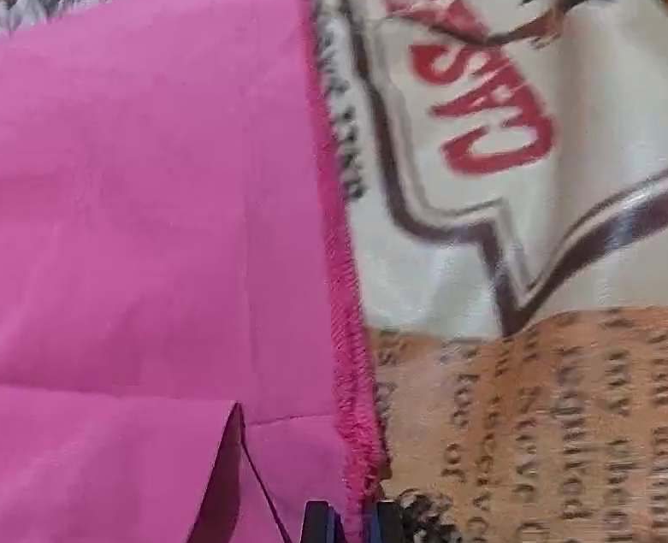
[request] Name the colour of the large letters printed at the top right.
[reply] Red.
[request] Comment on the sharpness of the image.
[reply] Somewhat soft and blurry.
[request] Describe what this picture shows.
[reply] A piece of bright pink fabric with a stitched edge lies on a cream and orange-brown printed cloth, with the dark tips of a gripper at the bottom edge.
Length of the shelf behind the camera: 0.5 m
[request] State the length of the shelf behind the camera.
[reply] The shelf behind the camera is 0.5 m long.
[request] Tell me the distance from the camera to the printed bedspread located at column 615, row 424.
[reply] 0.103m.
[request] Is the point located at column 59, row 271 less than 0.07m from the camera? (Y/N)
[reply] N.
